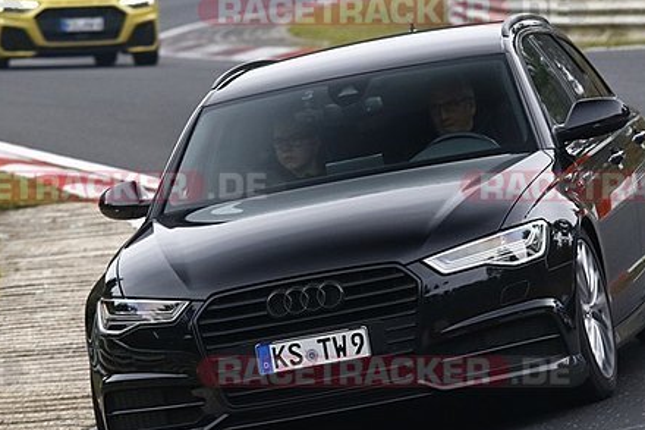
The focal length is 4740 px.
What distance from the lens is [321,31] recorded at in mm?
66699

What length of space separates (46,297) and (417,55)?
7063mm

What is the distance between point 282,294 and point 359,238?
424 mm

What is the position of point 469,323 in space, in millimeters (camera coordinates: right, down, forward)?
(530, 390, 17041)

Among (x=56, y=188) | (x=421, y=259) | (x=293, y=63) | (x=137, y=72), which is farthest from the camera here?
(x=137, y=72)

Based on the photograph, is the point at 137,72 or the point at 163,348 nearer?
the point at 163,348

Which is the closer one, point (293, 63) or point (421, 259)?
point (421, 259)

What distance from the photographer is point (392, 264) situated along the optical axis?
17029 mm

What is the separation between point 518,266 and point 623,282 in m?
2.29

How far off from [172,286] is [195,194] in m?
2.29

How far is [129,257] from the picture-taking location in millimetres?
18542

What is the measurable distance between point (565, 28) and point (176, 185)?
37254 millimetres

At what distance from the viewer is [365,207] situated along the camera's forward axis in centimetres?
1787

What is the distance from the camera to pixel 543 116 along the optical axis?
19.6m

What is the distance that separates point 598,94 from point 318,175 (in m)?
3.61

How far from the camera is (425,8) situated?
7480 centimetres

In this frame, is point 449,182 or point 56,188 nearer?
point 449,182

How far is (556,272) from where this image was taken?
17.5 metres

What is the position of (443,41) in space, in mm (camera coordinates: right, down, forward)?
(531, -759, 20793)

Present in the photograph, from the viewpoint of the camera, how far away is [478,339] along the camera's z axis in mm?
17134

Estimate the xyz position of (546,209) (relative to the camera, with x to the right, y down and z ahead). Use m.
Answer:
(0.84, -0.02, 17.83)

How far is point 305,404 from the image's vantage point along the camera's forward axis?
675 inches

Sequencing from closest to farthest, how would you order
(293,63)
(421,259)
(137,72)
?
(421,259) → (293,63) → (137,72)
